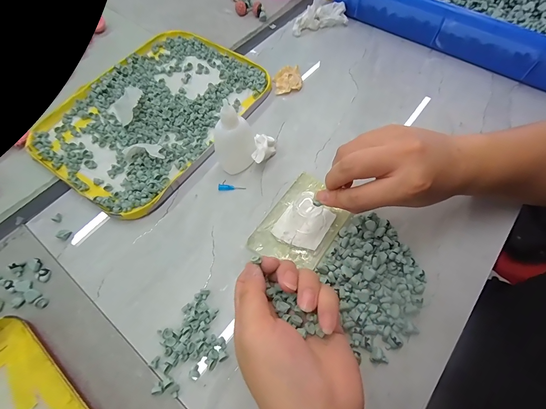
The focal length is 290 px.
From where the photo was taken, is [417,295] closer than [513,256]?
Yes

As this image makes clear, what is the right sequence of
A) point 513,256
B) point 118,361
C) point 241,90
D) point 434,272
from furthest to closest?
point 513,256 → point 241,90 → point 434,272 → point 118,361

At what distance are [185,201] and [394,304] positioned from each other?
23.2 cm

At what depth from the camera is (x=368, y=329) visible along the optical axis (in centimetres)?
24.2

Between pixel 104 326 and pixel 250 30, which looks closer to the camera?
pixel 104 326

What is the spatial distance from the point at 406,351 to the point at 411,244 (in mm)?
97

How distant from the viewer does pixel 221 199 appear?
0.313 meters

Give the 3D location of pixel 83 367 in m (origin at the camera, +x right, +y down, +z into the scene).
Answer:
(-0.160, 0.137, 0.241)

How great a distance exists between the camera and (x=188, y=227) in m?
0.299

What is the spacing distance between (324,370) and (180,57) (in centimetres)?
42.9

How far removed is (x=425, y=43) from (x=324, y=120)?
0.702 feet

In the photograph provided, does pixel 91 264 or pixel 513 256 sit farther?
pixel 513 256

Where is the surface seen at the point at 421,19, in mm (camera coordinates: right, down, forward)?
(208, -260, 400)

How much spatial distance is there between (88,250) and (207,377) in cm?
17.4

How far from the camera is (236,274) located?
0.275 m

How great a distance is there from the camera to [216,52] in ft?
1.372

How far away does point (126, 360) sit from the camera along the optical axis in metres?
0.242

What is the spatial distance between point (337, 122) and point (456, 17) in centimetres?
20.3

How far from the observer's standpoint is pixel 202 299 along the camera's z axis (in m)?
0.261

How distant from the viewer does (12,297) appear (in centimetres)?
26.3

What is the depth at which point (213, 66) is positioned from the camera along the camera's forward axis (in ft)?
1.335

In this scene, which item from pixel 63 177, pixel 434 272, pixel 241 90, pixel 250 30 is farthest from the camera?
pixel 250 30

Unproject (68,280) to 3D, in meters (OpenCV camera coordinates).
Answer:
(-0.197, 0.073, 0.276)
